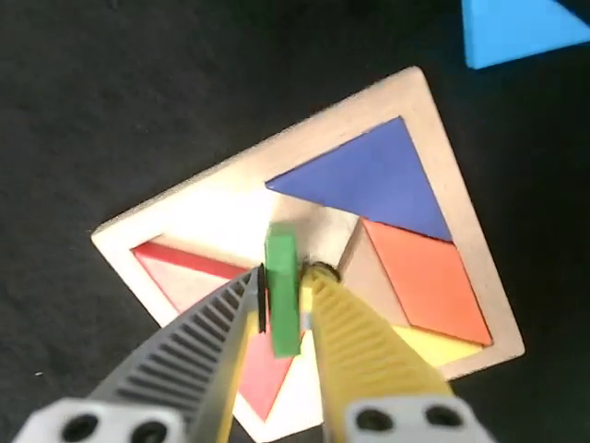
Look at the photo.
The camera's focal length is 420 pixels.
### What's the depth to the point at (x=504, y=37)? A rough figure will do. Write numbers in words.
Four inches

### What's the depth to the point at (x=441, y=350)? A rough figure will do. Write numbers in words.
Six inches

### What's the depth to the point at (x=146, y=122)? A rough figure will do. Write numbers in words.
Five inches

### What's the depth to the point at (x=282, y=137)? A rough figure will do. Write numbers in words.
Five inches

### What's the depth to the point at (x=359, y=391)? A rough figure will do. Write numbers in words.
Three inches

### What's the depth to the point at (x=206, y=291)? A rough figure will do. Write numbers in words.
Six inches

